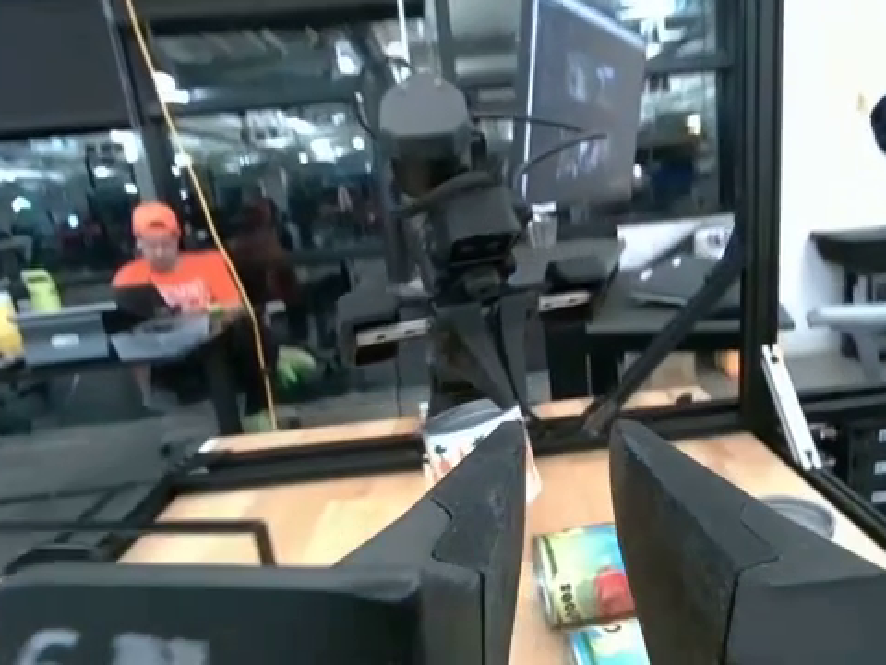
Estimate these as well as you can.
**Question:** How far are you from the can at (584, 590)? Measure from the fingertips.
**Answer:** roughly 14.4 inches

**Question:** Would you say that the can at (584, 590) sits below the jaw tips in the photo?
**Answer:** yes

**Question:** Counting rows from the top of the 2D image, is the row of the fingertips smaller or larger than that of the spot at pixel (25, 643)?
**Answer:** smaller

